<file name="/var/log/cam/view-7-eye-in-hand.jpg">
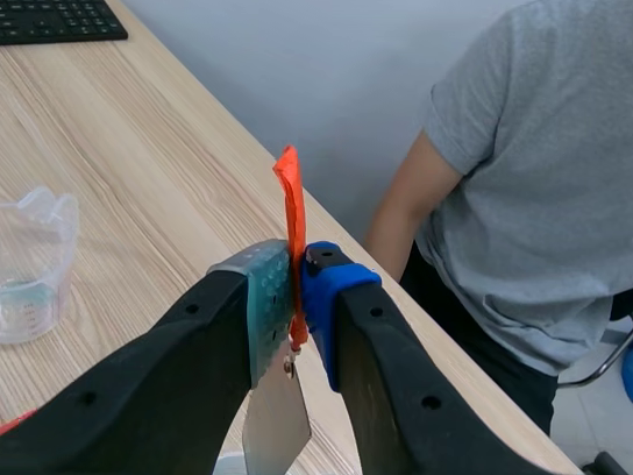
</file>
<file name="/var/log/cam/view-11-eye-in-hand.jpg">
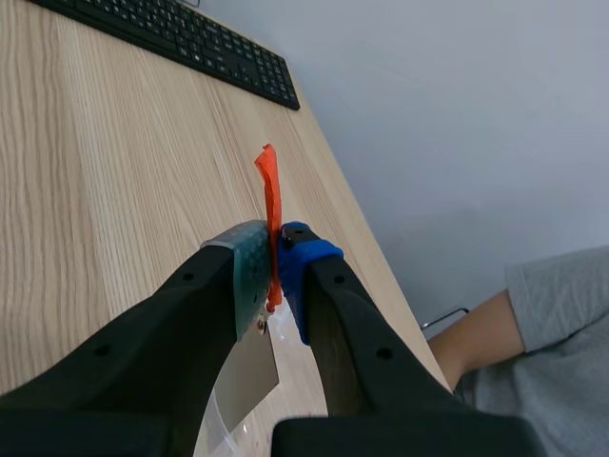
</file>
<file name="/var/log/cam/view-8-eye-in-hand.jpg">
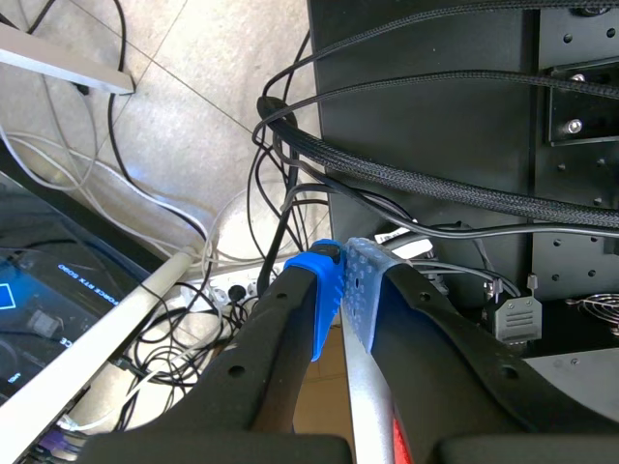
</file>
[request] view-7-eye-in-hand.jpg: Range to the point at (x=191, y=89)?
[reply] 0.695 meters
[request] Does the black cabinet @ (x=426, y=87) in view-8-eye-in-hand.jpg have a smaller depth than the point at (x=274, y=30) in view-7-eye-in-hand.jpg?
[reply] Yes
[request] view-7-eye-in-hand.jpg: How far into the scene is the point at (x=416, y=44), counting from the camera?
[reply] 0.863 meters
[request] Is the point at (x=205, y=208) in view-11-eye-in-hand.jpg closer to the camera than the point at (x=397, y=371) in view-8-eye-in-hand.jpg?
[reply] No
